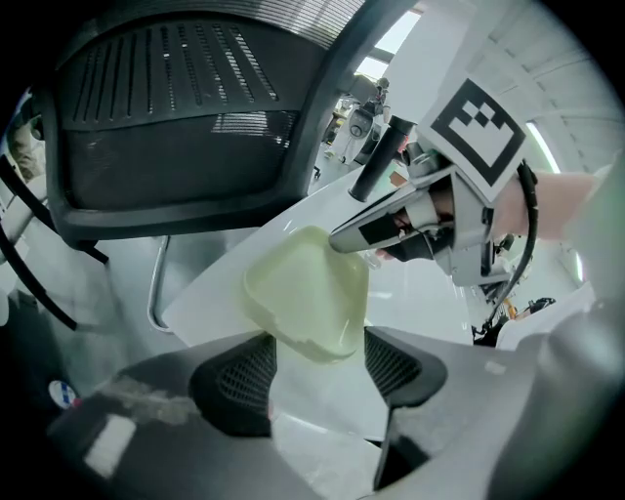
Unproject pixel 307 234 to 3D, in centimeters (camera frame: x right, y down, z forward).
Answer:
(-0.9, -1.9, 14.4)

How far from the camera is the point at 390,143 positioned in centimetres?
19.4

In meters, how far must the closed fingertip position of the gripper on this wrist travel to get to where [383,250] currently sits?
0.097

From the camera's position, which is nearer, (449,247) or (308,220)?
(449,247)

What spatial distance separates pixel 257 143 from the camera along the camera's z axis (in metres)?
0.148

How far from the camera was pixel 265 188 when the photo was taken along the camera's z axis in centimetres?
17.3

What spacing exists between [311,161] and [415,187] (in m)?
0.140

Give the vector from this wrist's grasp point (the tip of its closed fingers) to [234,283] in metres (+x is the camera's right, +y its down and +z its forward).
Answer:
(-0.072, -0.030, -0.005)

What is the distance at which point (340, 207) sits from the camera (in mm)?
232

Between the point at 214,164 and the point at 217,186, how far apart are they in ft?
0.086

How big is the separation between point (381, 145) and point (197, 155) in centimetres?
26.9

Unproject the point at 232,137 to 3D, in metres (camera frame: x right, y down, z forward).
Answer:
(-0.099, -0.138, 0.132)

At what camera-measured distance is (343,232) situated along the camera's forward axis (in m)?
0.138

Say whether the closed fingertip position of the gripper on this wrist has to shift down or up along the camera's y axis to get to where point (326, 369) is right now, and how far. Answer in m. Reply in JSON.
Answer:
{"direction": "down", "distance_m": 0.039}

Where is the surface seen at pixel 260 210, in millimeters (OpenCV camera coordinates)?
(-70, -55, 173)

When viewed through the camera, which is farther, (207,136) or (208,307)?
(207,136)

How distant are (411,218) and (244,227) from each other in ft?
0.601

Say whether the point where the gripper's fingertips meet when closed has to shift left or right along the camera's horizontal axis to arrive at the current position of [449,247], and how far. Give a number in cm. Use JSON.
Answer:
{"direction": "right", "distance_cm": 10.5}

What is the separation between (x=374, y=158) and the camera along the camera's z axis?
0.222 m

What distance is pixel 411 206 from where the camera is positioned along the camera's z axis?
9.8 cm

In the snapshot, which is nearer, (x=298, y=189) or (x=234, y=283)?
(x=234, y=283)

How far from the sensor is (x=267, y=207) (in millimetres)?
176

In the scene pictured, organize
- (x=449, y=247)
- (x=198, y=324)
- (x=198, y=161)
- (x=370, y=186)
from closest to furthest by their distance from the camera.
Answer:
(x=198, y=324)
(x=449, y=247)
(x=198, y=161)
(x=370, y=186)

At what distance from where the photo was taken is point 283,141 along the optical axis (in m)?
0.159

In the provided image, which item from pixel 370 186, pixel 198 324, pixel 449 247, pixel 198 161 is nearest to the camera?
pixel 198 324

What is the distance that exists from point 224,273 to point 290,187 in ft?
0.433

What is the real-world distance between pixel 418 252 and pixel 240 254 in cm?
17.4
